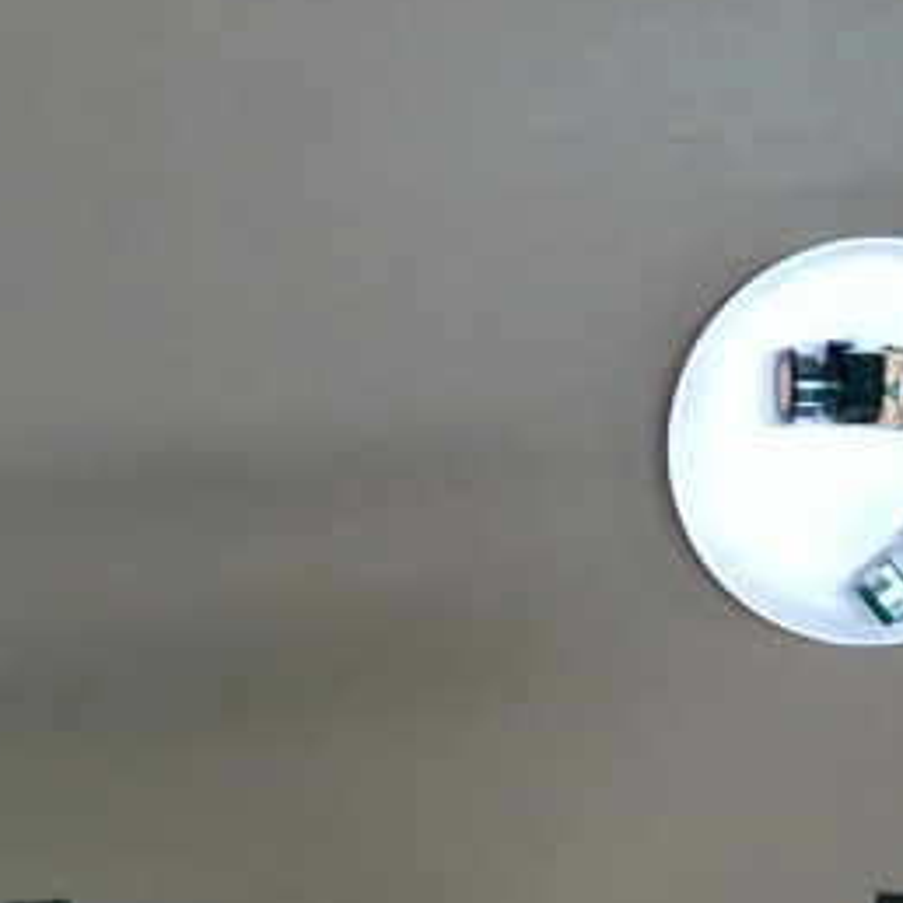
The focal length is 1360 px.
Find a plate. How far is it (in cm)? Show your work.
Location: (785, 509)
Edges: (873, 239), (873, 642)
Size in the image = 642 - 239 = 403 px
True size ≈ 18.2 cm
Depth = focal length × true size / size in the image = 1360 × 18.2 / 403 = 61.4 cm
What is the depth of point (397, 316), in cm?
61.2
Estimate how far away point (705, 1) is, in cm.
59.6
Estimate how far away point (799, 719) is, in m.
0.642
